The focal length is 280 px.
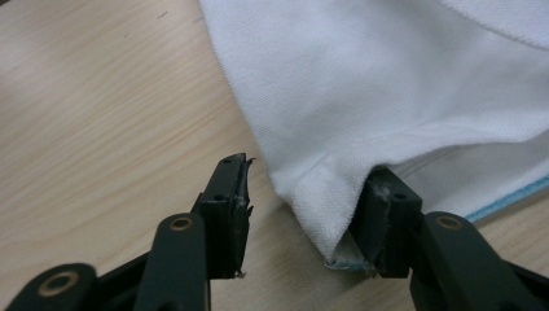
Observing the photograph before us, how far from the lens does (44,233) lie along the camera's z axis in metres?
0.15

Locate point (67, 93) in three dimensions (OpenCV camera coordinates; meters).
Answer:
(-0.150, -0.045, 0.203)

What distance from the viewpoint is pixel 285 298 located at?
0.11m

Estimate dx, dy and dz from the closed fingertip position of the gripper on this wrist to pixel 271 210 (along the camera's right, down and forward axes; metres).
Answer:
(-0.011, 0.017, 0.010)

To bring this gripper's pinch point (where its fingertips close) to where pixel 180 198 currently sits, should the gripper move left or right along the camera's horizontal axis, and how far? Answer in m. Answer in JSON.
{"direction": "left", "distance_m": 0.056}

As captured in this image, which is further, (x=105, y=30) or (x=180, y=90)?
(x=105, y=30)

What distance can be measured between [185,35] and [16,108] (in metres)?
0.14

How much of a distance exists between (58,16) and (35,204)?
198mm

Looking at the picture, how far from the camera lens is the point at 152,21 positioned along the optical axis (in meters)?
0.22

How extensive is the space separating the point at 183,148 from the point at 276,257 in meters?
0.08

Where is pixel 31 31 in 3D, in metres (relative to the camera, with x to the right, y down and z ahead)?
(-0.226, -0.115, 0.260)

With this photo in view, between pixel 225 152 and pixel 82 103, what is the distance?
124mm

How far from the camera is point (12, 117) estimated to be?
0.21 meters

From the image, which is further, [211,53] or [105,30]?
[105,30]

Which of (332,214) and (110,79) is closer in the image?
(332,214)

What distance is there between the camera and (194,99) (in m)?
0.17

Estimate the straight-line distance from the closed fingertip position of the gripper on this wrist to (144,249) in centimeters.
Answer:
8.1

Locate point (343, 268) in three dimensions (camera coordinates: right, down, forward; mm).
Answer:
(26, 42, 105)

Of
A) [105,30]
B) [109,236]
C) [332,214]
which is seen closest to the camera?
[332,214]

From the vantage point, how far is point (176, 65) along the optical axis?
18.6 cm

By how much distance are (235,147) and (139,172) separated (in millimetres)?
56

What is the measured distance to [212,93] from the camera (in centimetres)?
16.6

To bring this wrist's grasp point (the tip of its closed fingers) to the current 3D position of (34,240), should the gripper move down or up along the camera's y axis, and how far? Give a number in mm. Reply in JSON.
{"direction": "down", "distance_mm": 38}

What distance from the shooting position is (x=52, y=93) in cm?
20.7

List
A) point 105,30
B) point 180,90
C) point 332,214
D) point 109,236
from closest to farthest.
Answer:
point 332,214
point 109,236
point 180,90
point 105,30

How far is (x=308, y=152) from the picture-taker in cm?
9.7

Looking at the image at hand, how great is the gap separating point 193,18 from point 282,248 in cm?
17.7
